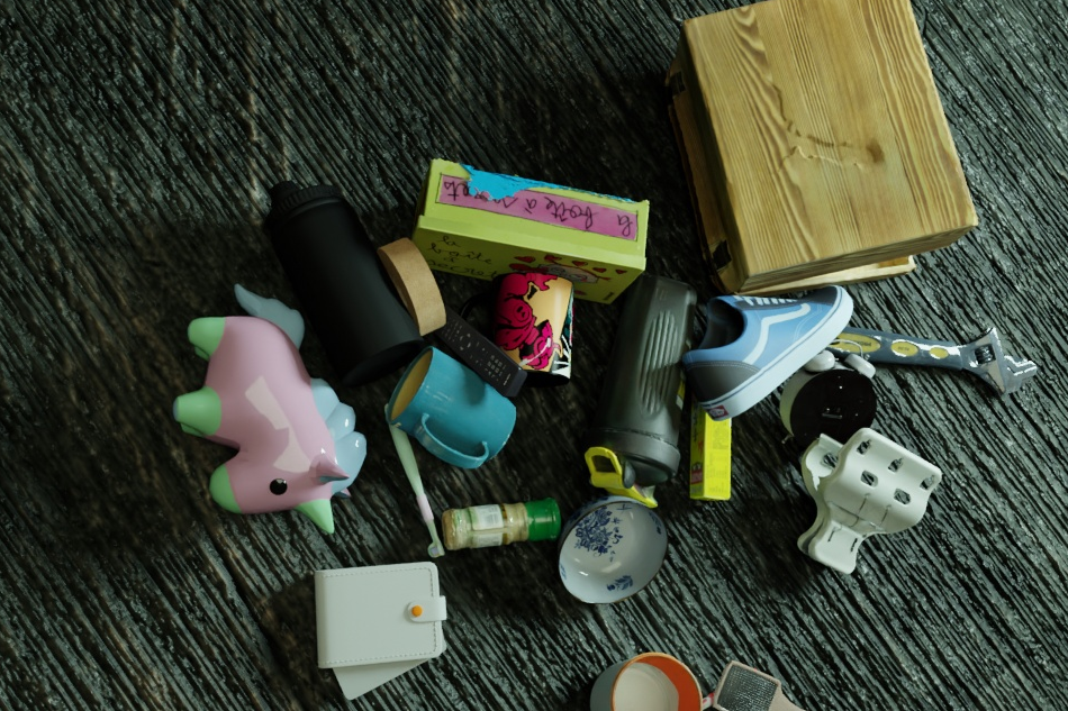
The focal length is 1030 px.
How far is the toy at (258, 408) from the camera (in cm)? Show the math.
Opposite edges: (205, 317), (324, 533)
Real size across the line of sight ~ 22.5 cm
Size in the image = sqrt((324 - 205)**2 + (533 - 317)**2) = 247 px
Depth = focal length * real size / size in the image = 1030 * 22.5 / 247 = 93.8 cm
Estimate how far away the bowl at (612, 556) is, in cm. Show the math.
Opposite edges: (559, 549), (666, 549)
Real size across the line of sight ~ 10.4 cm
Size in the image = 666 - 559 = 107 px
Depth = focal length * real size / size in the image = 1030 * 10.4 / 107 = 100.1 cm
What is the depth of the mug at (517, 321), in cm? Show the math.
Opposite edges: (534, 271), (534, 384)
Real size across the line of sight ~ 11.2 cm
Size in the image = 384 - 271 = 113 px
Depth = focal length * real size / size in the image = 1030 * 11.2 / 113 = 102.1 cm
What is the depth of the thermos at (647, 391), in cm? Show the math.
Opposite edges: (678, 281), (621, 495)
Real size across the line of sight ~ 22.1 cm
Size in the image = sqrt((678 - 621)**2 + (495 - 281)**2) = 221 px
Depth = focal length * real size / size in the image = 1030 * 22.1 / 221 = 103.0 cm
